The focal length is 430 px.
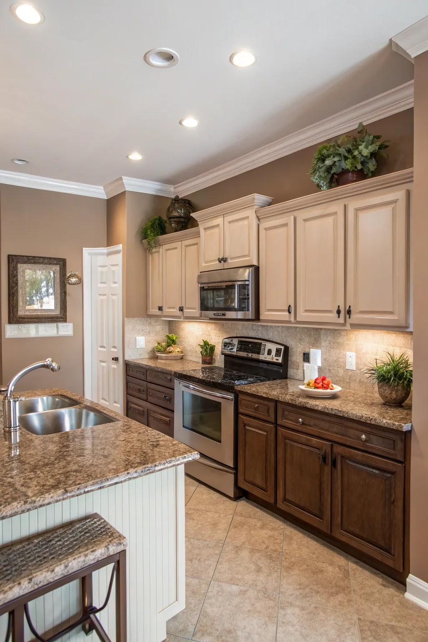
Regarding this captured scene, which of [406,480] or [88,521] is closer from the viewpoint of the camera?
[88,521]

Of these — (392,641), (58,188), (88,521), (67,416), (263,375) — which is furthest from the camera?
(58,188)

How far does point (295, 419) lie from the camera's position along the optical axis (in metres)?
2.81

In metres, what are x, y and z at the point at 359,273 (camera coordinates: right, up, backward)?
(0.90, 0.29, -2.64)

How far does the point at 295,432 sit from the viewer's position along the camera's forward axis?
111 inches

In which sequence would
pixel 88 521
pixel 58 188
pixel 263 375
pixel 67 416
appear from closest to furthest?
1. pixel 88 521
2. pixel 67 416
3. pixel 263 375
4. pixel 58 188

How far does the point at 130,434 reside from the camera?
208 cm

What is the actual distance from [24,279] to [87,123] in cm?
198

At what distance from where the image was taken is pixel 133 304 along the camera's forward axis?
4.77 metres

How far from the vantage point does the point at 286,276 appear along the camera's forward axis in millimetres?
3172

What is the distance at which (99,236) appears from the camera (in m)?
5.01

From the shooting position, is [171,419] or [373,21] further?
[171,419]

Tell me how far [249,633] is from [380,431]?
46.3 inches

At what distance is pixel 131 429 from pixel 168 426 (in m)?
1.88

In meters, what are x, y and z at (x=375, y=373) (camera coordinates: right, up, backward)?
(1.00, -0.33, -2.66)

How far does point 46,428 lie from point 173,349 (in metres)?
2.29

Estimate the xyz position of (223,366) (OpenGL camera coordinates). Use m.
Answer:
(0.09, -0.45, -4.24)

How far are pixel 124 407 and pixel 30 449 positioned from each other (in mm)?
2865

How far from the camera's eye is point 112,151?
3.77 m

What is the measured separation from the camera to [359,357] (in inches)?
118

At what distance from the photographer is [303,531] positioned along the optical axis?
9.49 feet

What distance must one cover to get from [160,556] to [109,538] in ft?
1.60

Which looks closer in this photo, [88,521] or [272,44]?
[88,521]
